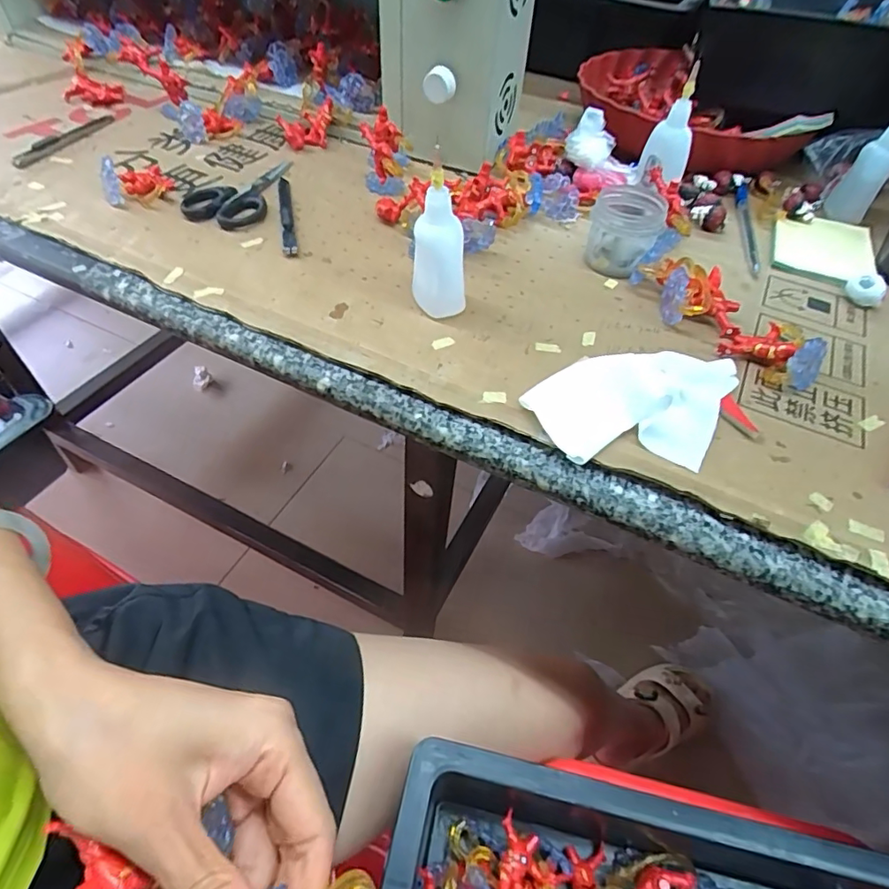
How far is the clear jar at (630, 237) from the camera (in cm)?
40.4
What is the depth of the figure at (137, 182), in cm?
44.5
